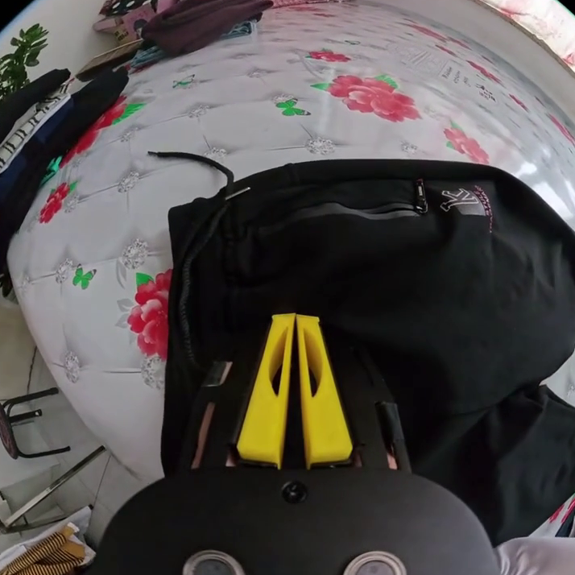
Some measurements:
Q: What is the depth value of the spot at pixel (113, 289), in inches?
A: 7.5
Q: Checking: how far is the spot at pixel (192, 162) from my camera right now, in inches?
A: 9.0
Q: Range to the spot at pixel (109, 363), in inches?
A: 6.6
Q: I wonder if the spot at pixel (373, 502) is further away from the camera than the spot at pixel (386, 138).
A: No
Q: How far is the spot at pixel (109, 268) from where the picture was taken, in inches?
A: 7.8
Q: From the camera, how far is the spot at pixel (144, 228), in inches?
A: 8.2
